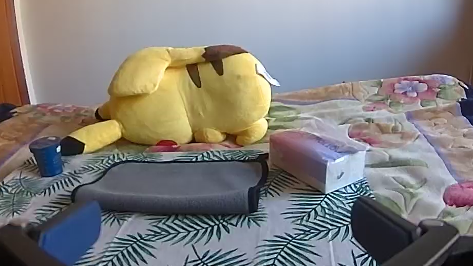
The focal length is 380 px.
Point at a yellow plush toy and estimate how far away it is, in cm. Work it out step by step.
Pixel: (181, 95)
Edges: (165, 47), (171, 140)
Size in the image = sqrt((171 - 165)^2 + (140 - 47)^2) = 93 px
True size ≈ 21.0 cm
Distance from the camera = focal length * true size / size in the image = 380 * 21.0 / 93 = 85.8 cm
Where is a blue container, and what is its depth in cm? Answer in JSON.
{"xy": [44, 150], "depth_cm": 65.1}
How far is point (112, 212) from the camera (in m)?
0.533
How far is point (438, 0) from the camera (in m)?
1.586
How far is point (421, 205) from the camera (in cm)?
50.7
